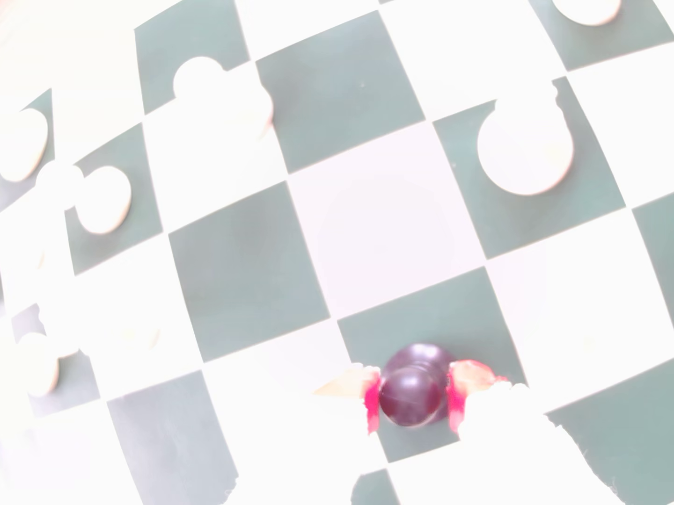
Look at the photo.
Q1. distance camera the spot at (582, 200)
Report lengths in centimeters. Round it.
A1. 12

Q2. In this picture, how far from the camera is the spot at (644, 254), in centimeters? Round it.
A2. 12

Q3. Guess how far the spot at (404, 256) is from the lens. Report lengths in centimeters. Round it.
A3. 13

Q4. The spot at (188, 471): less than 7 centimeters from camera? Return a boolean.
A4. False

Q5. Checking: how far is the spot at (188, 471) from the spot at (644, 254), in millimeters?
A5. 125

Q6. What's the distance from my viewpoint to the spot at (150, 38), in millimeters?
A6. 156

